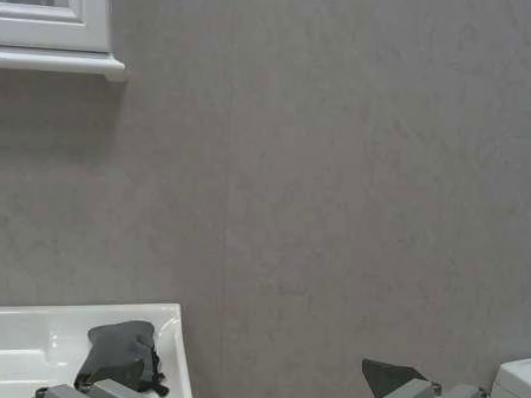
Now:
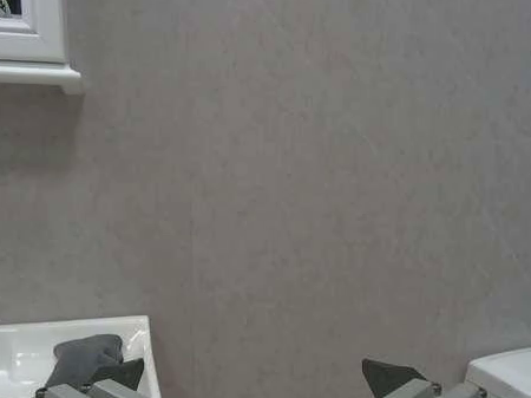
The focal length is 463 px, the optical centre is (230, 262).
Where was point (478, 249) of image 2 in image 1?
[519, 252]
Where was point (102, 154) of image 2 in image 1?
[141, 142]
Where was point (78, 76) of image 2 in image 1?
[121, 65]
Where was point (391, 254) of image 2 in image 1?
[427, 253]
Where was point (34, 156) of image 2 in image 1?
[75, 143]
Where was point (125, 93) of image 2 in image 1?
[167, 82]
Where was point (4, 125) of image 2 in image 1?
[47, 111]
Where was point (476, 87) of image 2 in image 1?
out of view
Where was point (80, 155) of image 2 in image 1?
[120, 143]
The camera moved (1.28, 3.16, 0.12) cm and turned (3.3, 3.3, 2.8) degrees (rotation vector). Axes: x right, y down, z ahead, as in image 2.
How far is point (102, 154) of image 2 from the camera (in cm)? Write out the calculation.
Match in image 1: (141, 142)
Lens distortion: small
Without the rotation = (141, 142) rotated by (-3.3, -3.3, -2.8) degrees = (109, 174)
Parallax in y = 174 - 154 = 20 px
Pixels from centre = 174 - 262 = -88 px
Depth = (focal length * move down - pixels from centre * move ahead) / parallax = (463 * 3.16 - (-88) * 0.12) / 20 = (1463.08 - (-10.56)) / 20 = 1473.64 / 20 = 73.7 cm
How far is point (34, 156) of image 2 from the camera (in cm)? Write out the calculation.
Match in image 1: (75, 143)
Lens distortion: small
Without the rotation = (75, 143) rotated by (-3.3, -3.3, -2.8) degrees = (42, 177)
Parallax in y = 177 - 156 = 21 px
Pixels from centre = 177 - 262 = -85 px
Depth = (focal length * move down - pixels from centre * move ahead) / parallax = (463 * 3.16 - (-85) * 0.12) / 21 = (1463.08 - (-10.2)) / 21 = 1473.28 / 21 = 70.2 cm
